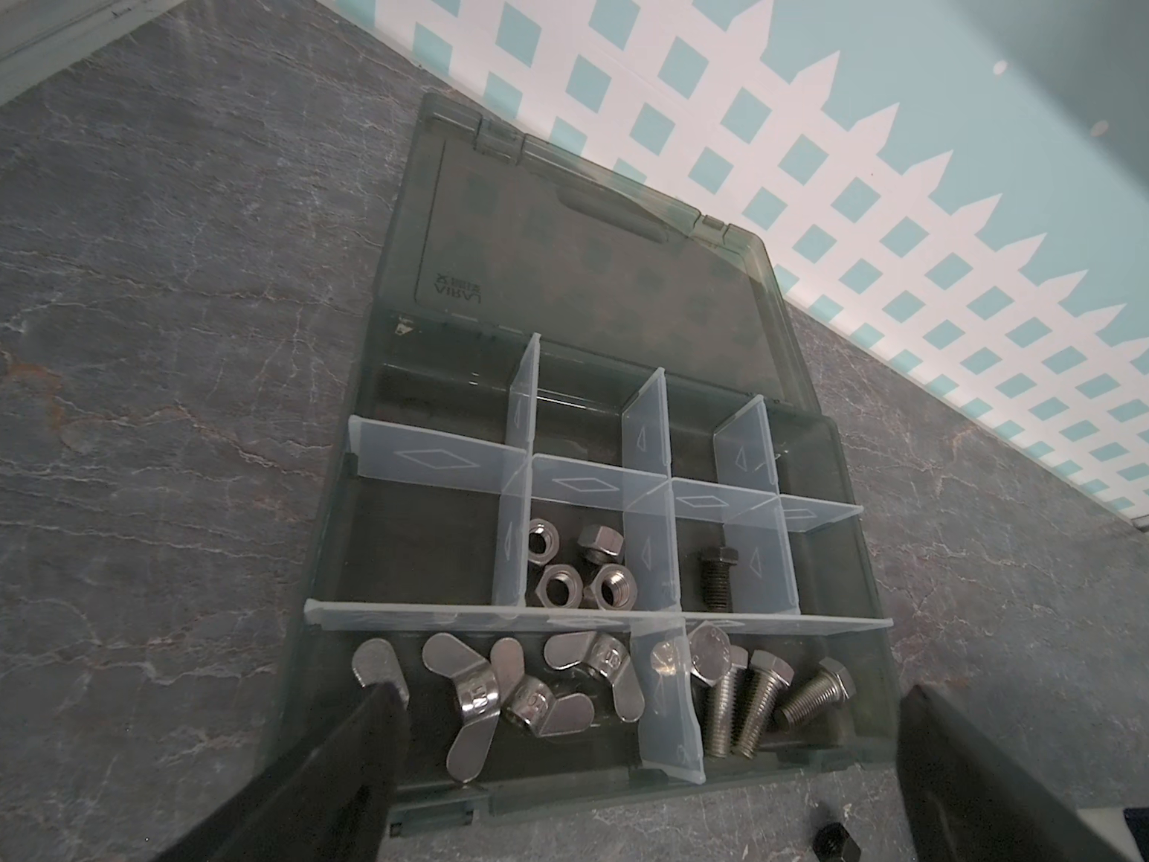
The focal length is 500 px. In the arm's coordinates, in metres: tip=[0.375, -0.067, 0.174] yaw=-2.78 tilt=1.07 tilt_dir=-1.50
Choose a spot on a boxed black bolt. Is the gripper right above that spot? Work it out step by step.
Boxed black bolt: at (721, 576)
Going straight down, the gripper lands at: (471, 734)
Gap right in the picture ≈ 0.136 m
Gap up in the picture ≈ 0.079 m
Picture right, in the arm's axes = (cos(yaw), sin(yaw)) = (cos(-2.78), sin(-2.78)) = (-0.935, -0.354)
Picture up, in the arm's axes = (-sin(yaw), cos(yaw)) = (0.354, -0.935)
Move = gap right * picture right + gap up * picture up = 0.136 * (-0.935, -0.354) + 0.079 * (0.354, -0.935) = (-0.099, -0.122) m
New position = tip + move = (0.375, -0.067) + (-0.099, -0.122) = (0.276, -0.189) m
Distance to move = sqrt((-0.099)^2 + (-0.122)^2) = 0.157 m
Lined up (within 0.02 m)? 0.157 >= 0.02, so no
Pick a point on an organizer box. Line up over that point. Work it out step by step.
Organizer box: at (848, 586)
Going straight down, the gripper lands at: (471, 734)
Gap right in the picture ≈ 0.221 m
Gap up in the picture ≈ 0.078 m
Picture right, in the arm's axes = (cos(yaw), sin(yaw)) = (cos(-2.78), sin(-2.78)) = (-0.935, -0.354)
Picture up, in the arm's axes = (-sin(yaw), cos(yaw)) = (0.354, -0.935)
Move = gap right * picture right + gap up * picture up = 0.221 * (-0.935, -0.354) + 0.078 * (0.354, -0.935) = (-0.179, -0.151) m
New position = tip + move = (0.375, -0.067) + (-0.179, -0.151) = (0.196, -0.218) m
Distance to move = sqrt((-0.179)^2 + (-0.151)^2) = 0.234 m
Lined up to begin with (within 0.02 m)? 0.234 >= 0.02, so no
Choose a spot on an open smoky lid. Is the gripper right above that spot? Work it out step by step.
Open smoky lid: at (585, 256)
Going straight down, the gripper lands at: (471, 734)
Gap right in the picture ≈ 0.037 m
Gap up in the picture ≈ 0.291 m
Picture right, in the arm's axes = (cos(yaw), sin(yaw)) = (cos(-2.78), sin(-2.78)) = (-0.935, -0.354)
Picture up, in the arm's axes = (-sin(yaw), cos(yaw)) = (0.354, -0.935)
Move = gap right * picture right + gap up * picture up = 0.037 * (-0.935, -0.354) + 0.291 * (0.354, -0.935) = (0.068, -0.285) m
New position = tip + move = (0.375, -0.067) + (0.068, -0.285) = (0.443, -0.352) m
Distance to move = sqrt(0.068^2 + (-0.285)^2) = 0.293 m
Lined up (within 0.02 m)? 0.293 >= 0.02, so no
